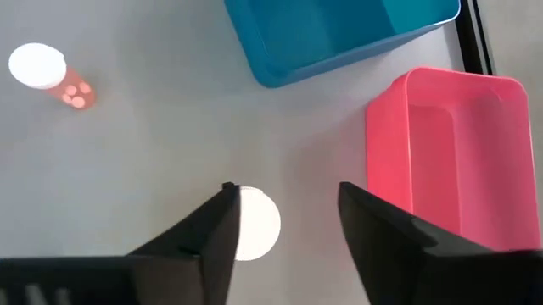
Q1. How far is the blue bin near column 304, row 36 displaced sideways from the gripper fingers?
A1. 2.3 cm to the right

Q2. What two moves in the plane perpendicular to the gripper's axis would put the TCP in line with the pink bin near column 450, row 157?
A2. 18.0 cm to the right, then 5.3 cm down

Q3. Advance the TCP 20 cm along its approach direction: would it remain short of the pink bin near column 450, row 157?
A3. no

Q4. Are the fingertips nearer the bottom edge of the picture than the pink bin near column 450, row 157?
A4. yes

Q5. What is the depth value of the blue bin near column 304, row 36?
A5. ~27.0 cm

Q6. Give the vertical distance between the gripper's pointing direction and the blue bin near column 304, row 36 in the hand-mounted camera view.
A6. 6.5 cm up

